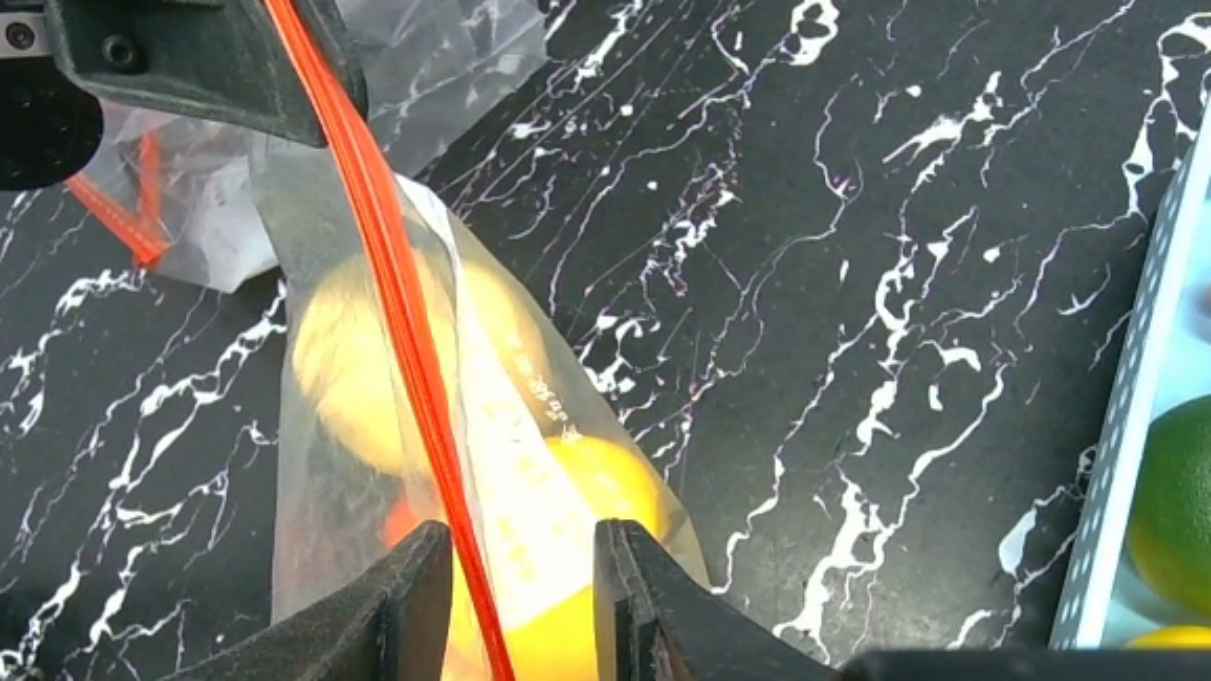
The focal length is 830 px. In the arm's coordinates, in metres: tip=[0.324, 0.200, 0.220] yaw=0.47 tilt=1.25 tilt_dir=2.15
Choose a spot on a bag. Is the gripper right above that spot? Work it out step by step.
Bag: at (436, 5)
Going straight down, the gripper lands at: (694, 650)
Offset right in the image ~ -0.087 m
Offset up in the image ~ 0.283 m
Image right, in the arm's axes = (cos(yaw), sin(yaw)) = (cos(0.47), sin(0.47)) = (0.892, 0.453)
Image up, in the arm's axes = (-sin(yaw), cos(yaw)) = (-0.453, 0.892)
Move = offset right * image right + offset up * image up = -0.087 * (0.892, 0.453) + 0.283 * (-0.453, 0.892) = (-0.206, 0.213) m
Target = tip + move = (0.324, 0.200) + (-0.206, 0.213) = (0.118, 0.413) m
Distance to move = sqrt((-0.206)**2 + 0.213**2) = 0.296 m
Lined up (within 0.02 m)? 0.296 >= 0.02, so no
